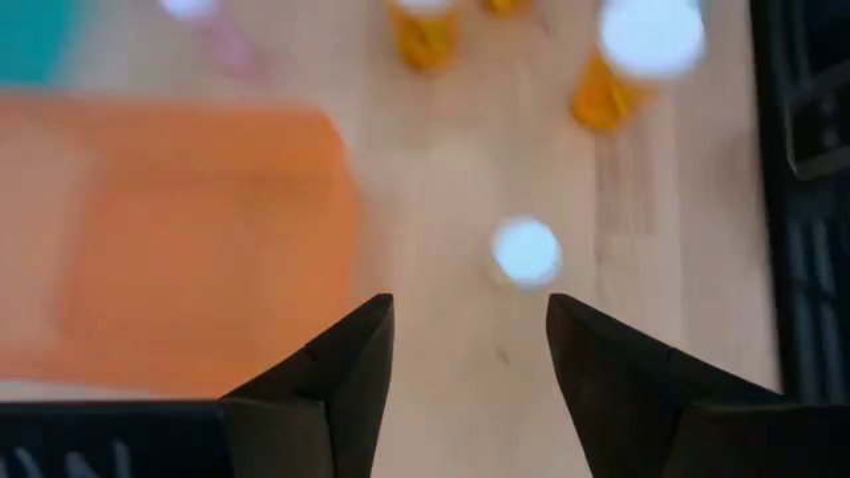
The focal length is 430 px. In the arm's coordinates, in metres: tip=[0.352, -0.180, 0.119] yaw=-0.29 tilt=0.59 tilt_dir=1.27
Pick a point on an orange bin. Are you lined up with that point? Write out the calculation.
Orange bin: pixel (181, 210)
Going straight down, the gripper lands at: (447, 335)
Gap right in the picture ≈ -0.157 m
Gap up in the picture ≈ 0.073 m
Picture right, in the arm's axes = (cos(yaw), sin(yaw)) = (cos(-0.29), sin(-0.29)) = (0.958, -0.286)
Picture up, in the arm's axes = (-sin(yaw), cos(yaw)) = (0.286, 0.958)
Move = gap right × picture right + gap up × picture up = -0.157 × (0.958, -0.286) + 0.073 × (0.286, 0.958) = (-0.130, 0.115) m
New position = tip + move = (0.352, -0.180) + (-0.130, 0.115) = (0.222, -0.065) m
Length of the move = √((-0.130)² + 0.115²) = 0.174 m
Lined up (within 0.02 m)? 0.174 ≥ 0.02, so no
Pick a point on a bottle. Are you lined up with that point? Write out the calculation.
Bottle: pixel (423, 39)
Going straight down, the gripper lands at: (447, 335)
Gap right in the picture ≈ -0.012 m
Gap up in the picture ≈ 0.160 m
Picture right, in the arm's axes = (cos(yaw), sin(yaw)) = (cos(-0.29), sin(-0.29)) = (0.958, -0.286)
Picture up, in the arm's axes = (-sin(yaw), cos(yaw)) = (0.286, 0.958)
Move = gap right × picture right + gap up × picture up = -0.012 × (0.958, -0.286) + 0.160 × (0.286, 0.958) = (0.034, 0.157) m
New position = tip + move = (0.352, -0.180) + (0.034, 0.157) = (0.386, -0.023) m
Length of the move = √(0.034² + 0.157²) = 0.161 m
Lined up (within 0.02 m)? 0.161 ≥ 0.02, so no
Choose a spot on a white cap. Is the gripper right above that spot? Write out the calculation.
White cap: pixel (651, 28)
Going straight down, the gripper lands at: (447, 335)
Gap right in the picture ≈ 0.092 m
Gap up in the picture ≈ 0.134 m
Picture right, in the arm's axes = (cos(yaw), sin(yaw)) = (cos(-0.29), sin(-0.29)) = (0.958, -0.286)
Picture up, in the arm's axes = (-sin(yaw), cos(yaw)) = (0.286, 0.958)
Move = gap right × picture right + gap up × picture up = 0.092 × (0.958, -0.286) + 0.134 × (0.286, 0.958) = (0.126, 0.102) m
New position = tip + move = (0.352, -0.180) + (0.126, 0.102) = (0.478, -0.078) m
Length of the move = √(0.126² + 0.102²) = 0.162 m
Lined up (within 0.02 m)? 0.162 ≥ 0.02, so no
